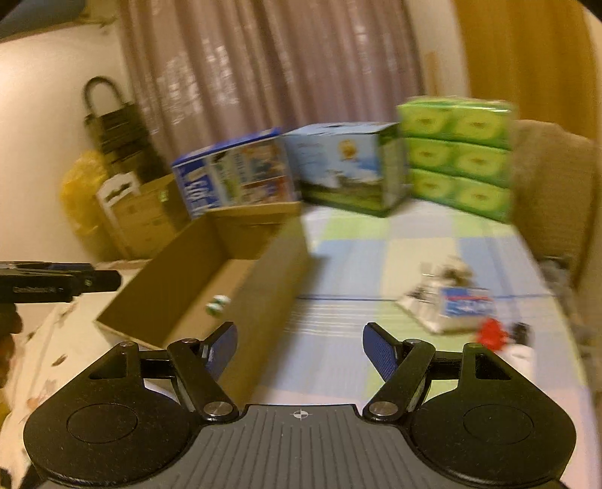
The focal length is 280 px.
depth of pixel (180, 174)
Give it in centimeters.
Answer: Approximately 62.8 centimeters.
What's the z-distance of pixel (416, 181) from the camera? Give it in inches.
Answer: Approximately 25.2 inches.
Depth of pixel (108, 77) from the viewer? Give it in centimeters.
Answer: Approximately 138.0 centimeters.
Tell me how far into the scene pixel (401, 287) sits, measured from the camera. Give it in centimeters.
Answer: Approximately 43.9 centimeters.
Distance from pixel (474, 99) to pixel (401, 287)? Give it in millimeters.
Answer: Approximately 430 millimeters.
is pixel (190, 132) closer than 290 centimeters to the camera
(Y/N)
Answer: Y.
